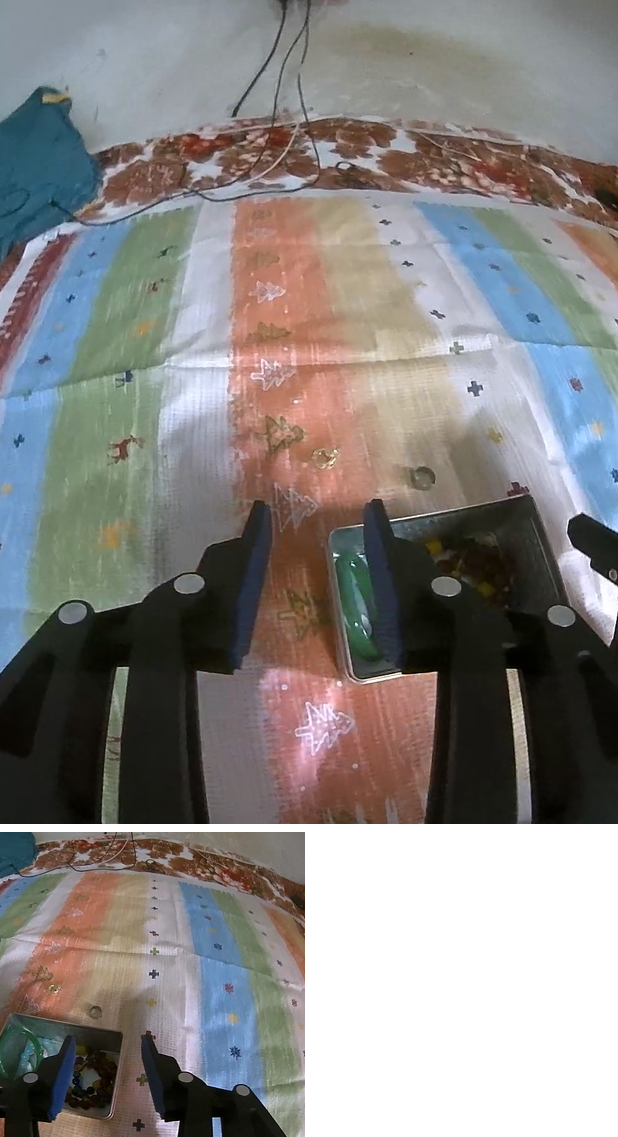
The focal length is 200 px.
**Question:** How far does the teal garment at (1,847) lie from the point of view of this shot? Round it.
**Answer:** roughly 22 inches

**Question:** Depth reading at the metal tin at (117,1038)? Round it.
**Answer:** roughly 8 inches

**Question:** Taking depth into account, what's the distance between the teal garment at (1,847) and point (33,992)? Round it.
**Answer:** roughly 36 inches

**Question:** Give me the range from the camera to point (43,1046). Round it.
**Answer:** roughly 9 inches

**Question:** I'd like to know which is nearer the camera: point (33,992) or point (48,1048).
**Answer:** point (48,1048)

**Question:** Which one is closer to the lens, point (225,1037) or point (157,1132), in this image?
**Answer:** point (157,1132)

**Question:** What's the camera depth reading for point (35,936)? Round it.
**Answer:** roughly 14 inches

